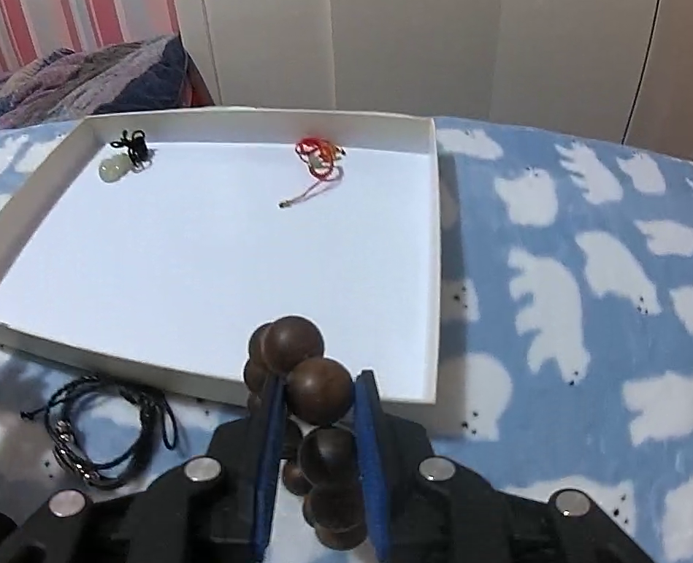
Q1. depth of the spot at 603,267
I need it in metres.
A1. About 0.280 meters.

Q2. What distance is the spot at 691,246 from the camera at, in metres?
A2. About 0.288 meters.

Q3. Distance between the spot at 603,267 and the spot at 691,246 please
I need it in metres.
A3. About 0.104 meters.

Q4. What is the distance between the camera and the spot at 369,145, in metres?
A4. About 0.362 meters.

